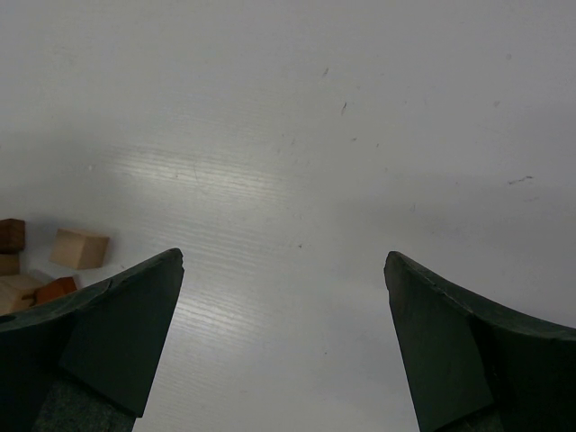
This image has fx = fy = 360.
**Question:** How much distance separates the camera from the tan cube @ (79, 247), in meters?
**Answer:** roughly 0.294 meters

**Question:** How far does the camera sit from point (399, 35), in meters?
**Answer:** roughly 0.296 meters

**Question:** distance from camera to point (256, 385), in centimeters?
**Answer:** roughly 29.0 centimeters

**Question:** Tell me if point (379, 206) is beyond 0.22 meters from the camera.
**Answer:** yes

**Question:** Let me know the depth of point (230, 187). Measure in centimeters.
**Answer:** roughly 30.8 centimeters

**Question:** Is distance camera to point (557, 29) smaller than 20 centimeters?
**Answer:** no

